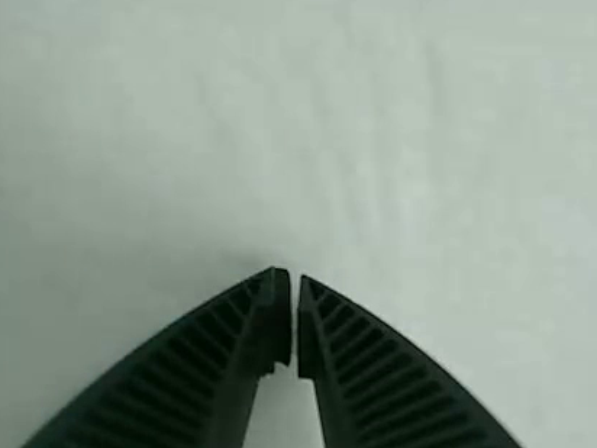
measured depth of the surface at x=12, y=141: 14 centimetres.
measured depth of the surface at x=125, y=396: 10 centimetres.
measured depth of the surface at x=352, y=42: 15 centimetres.
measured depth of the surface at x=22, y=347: 14 centimetres.
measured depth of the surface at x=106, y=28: 14 centimetres.
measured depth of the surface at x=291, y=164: 15 centimetres.
